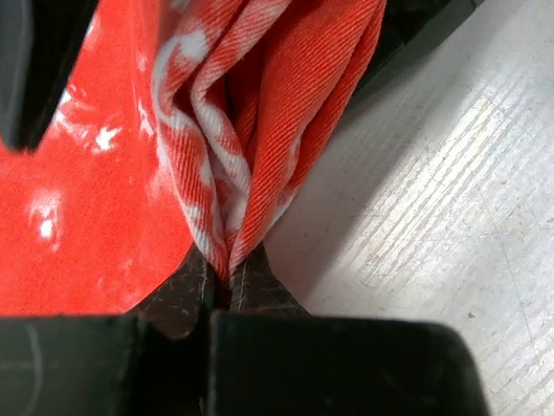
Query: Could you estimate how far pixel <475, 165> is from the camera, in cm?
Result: ~15.6 cm
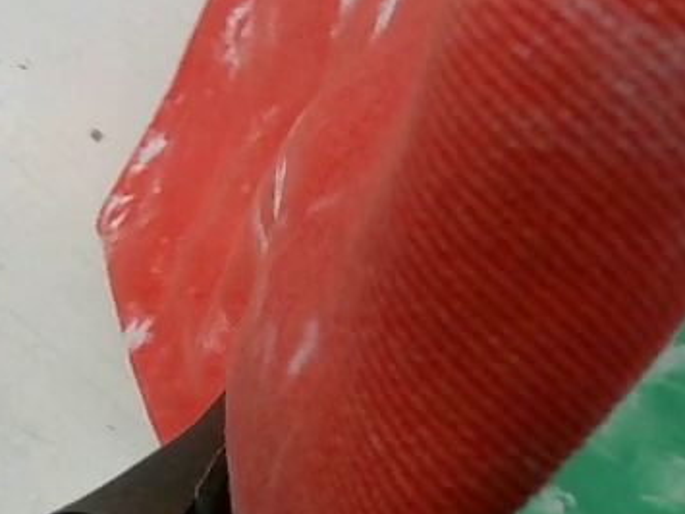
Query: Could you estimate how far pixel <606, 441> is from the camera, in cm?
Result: ~33.2 cm
